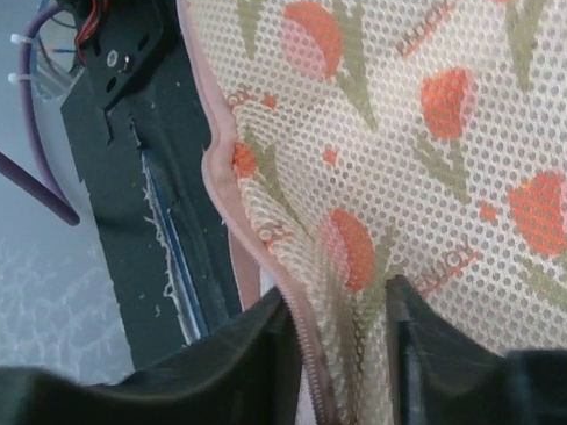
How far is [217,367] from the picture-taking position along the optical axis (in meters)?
0.079

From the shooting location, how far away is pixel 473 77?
5.31 inches

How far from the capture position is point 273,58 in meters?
0.180

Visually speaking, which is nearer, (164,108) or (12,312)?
(164,108)

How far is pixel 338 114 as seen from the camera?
16.6cm

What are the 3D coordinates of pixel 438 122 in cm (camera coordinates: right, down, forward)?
(4.5, -2.6, 14.1)

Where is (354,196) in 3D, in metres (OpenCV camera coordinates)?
(0.023, -0.005, 0.159)

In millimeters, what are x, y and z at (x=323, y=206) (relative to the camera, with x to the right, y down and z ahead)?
(14, -2, 166)

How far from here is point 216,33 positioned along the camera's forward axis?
0.631 feet

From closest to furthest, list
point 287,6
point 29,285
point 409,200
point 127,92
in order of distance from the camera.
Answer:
point 409,200 → point 287,6 → point 127,92 → point 29,285

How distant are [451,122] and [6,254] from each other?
1.192ft

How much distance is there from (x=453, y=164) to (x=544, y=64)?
35 millimetres

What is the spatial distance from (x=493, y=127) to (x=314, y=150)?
0.061 metres

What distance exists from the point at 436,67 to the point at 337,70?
0.036 m

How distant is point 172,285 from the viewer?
26.1 centimetres

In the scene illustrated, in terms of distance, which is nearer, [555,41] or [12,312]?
[555,41]

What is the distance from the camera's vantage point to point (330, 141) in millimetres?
167

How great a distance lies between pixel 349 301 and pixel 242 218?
0.045 meters

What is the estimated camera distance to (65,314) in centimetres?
33.3

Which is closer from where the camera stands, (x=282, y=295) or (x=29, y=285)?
(x=282, y=295)

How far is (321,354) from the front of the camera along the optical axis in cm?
14.4

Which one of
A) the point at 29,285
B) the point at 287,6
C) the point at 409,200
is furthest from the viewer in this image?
the point at 29,285

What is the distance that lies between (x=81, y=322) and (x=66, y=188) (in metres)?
0.089
